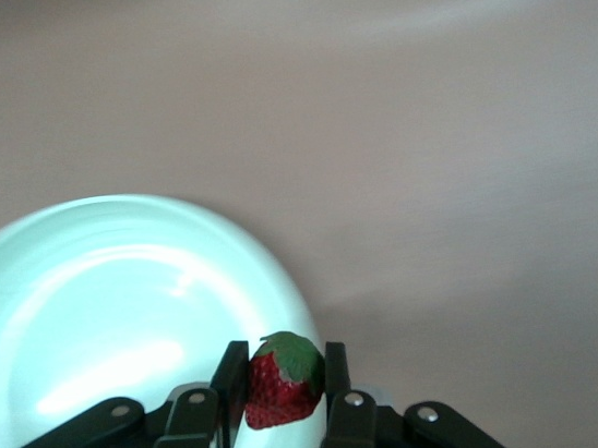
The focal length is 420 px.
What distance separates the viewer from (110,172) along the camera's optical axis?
0.252m

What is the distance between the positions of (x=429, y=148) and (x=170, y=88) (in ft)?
0.534

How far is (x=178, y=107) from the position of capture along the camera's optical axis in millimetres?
260

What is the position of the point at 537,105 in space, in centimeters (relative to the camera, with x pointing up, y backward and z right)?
(7.5, -25.9, 15.0)

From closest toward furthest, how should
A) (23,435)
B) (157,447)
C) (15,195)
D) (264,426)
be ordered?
(157,447) < (264,426) < (23,435) < (15,195)

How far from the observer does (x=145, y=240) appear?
0.235 m

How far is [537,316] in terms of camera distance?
0.772 ft

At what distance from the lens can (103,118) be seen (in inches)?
10.19

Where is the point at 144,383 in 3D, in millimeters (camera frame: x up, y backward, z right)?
(-84, -226, -82)

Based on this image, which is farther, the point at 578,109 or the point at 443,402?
the point at 578,109

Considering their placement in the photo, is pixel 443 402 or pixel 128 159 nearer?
pixel 443 402

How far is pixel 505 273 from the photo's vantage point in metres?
0.240

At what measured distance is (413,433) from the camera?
105 mm

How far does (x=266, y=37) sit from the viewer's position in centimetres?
26.9

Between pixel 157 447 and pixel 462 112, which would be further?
pixel 462 112

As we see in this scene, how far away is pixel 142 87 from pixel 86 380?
0.565 ft

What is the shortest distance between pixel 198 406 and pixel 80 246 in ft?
0.503

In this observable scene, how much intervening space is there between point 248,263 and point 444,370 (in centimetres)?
12.3

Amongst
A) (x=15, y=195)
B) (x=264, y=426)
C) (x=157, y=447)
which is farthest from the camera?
(x=15, y=195)

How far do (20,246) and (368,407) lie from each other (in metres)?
0.200

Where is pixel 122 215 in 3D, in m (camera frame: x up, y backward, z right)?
(0.005, -0.228, -0.094)

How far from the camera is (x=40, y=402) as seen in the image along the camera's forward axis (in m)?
0.224

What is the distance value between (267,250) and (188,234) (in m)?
0.045
